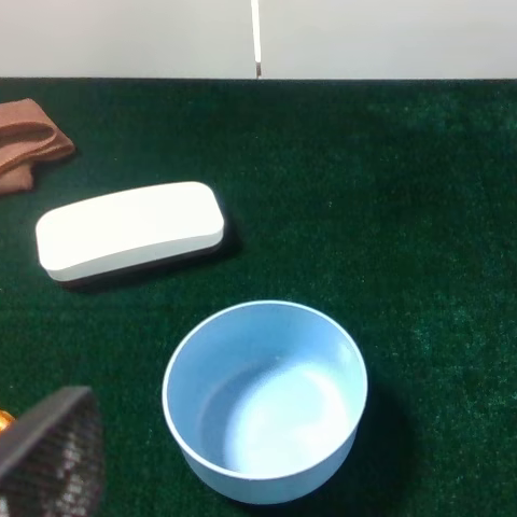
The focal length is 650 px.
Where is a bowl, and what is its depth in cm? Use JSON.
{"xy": [265, 393], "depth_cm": 42.3}
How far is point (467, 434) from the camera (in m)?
0.41
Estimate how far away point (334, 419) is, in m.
0.41
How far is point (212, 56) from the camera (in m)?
0.68
